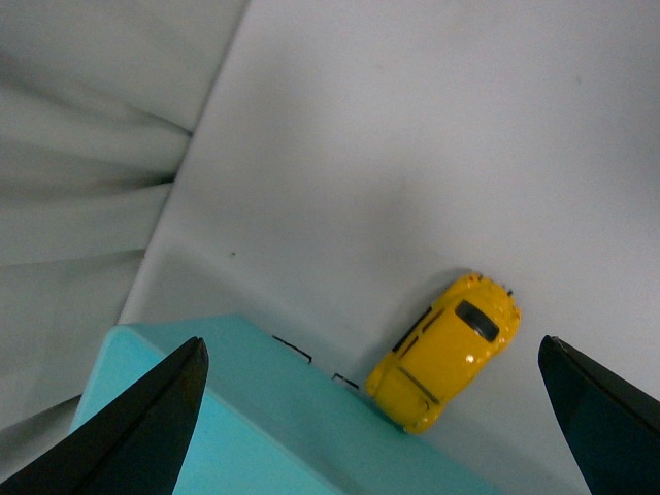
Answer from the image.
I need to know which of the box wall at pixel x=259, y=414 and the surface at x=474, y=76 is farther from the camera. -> The surface at x=474, y=76
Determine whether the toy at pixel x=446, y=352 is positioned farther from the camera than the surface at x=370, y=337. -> No
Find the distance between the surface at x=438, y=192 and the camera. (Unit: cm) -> Roughly 27 centimeters
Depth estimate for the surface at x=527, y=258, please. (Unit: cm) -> Roughly 25 centimeters
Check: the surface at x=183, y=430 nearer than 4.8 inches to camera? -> Yes
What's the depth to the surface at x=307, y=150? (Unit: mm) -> Roughly 296 millimeters
